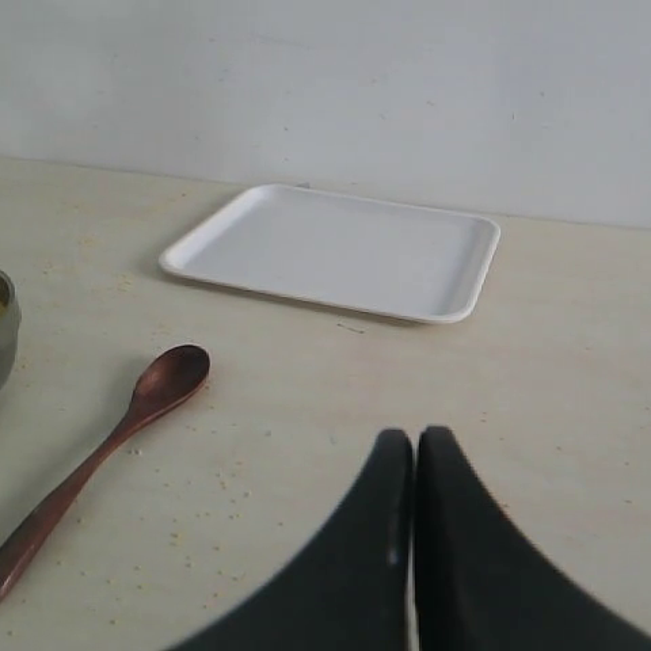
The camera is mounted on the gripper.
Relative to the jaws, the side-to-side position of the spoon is 6 inches left.
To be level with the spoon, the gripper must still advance 11 inches.
